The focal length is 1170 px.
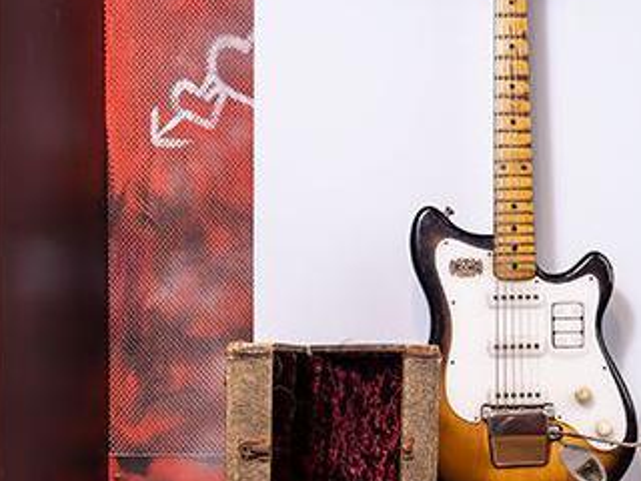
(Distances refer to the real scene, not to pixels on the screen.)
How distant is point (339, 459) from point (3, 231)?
0.53 metres

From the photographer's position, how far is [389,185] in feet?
6.20

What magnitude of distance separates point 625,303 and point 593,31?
0.44 meters

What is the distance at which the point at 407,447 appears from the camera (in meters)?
1.60

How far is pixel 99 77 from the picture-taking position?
1952mm

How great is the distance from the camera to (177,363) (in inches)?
76.1

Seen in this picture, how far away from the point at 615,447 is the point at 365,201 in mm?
557

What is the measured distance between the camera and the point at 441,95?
1893 mm

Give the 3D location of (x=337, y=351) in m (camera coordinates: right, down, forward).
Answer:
(0.03, 0.16, 1.64)

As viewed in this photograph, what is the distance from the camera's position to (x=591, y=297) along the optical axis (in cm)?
176

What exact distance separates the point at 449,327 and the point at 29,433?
2.01 feet

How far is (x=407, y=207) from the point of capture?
1.88 m

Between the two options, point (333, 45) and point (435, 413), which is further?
point (333, 45)

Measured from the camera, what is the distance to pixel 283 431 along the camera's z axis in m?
1.63

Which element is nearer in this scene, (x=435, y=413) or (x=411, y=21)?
(x=435, y=413)

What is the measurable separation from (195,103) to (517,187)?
55 cm

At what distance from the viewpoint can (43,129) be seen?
5.62 ft

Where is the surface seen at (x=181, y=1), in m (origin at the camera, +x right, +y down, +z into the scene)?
(-0.22, -0.38, 1.97)

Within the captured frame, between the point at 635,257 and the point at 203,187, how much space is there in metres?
0.71

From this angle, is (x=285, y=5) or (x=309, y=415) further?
(x=285, y=5)

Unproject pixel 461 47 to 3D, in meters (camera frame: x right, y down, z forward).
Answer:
(0.23, -0.31, 1.90)
